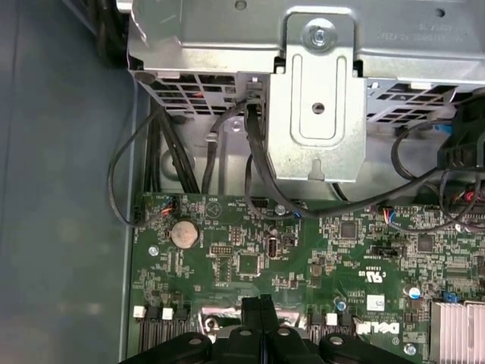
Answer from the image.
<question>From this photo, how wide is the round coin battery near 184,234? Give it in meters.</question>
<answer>0.020 meters</answer>
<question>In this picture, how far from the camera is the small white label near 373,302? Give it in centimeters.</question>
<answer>22.3 centimeters</answer>
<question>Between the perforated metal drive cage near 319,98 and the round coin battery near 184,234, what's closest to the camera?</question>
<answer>the perforated metal drive cage</answer>
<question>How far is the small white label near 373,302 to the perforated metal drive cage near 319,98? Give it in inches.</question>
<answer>6.4 inches</answer>
